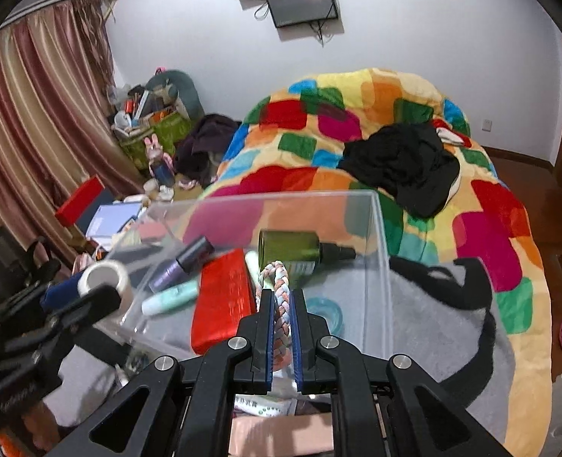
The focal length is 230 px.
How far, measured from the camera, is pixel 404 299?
17.3 cm

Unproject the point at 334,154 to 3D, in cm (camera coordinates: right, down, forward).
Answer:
(15.1, -21.0, 63.1)

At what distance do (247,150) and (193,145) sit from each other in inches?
13.71

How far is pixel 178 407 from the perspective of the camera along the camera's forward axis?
5.4 cm

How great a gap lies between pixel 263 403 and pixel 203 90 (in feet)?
6.363

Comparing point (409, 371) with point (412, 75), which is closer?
point (409, 371)

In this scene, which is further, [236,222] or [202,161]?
[202,161]

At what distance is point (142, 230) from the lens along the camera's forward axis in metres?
0.244

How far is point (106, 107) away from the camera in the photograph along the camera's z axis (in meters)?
1.402

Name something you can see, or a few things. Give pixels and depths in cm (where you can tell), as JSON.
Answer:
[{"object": "green bottle", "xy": [294, 251], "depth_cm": 19.4}, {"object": "braided cord", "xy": [279, 287]}]

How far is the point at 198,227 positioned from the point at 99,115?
1967 mm

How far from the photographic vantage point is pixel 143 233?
0.802 ft

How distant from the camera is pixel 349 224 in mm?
216

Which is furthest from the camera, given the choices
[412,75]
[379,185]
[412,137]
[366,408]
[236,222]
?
[412,75]

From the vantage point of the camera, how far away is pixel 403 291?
177mm

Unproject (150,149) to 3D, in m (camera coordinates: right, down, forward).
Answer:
(-0.658, -0.410, 1.013)

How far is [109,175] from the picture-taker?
1.446 m

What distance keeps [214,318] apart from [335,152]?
581 mm
